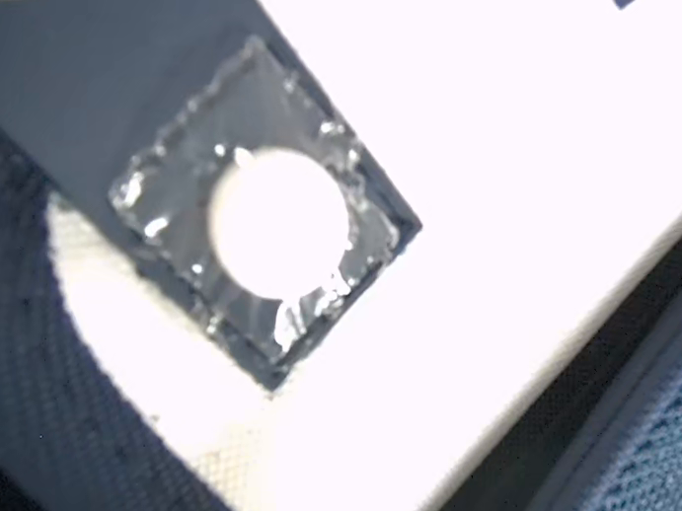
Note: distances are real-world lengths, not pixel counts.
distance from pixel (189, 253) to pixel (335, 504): 3.5 centimetres.
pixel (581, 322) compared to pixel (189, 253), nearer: Pixel (189, 253).
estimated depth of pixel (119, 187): 6.6 centimetres.
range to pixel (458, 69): 7.8 centimetres.
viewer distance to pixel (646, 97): 8.9 centimetres.
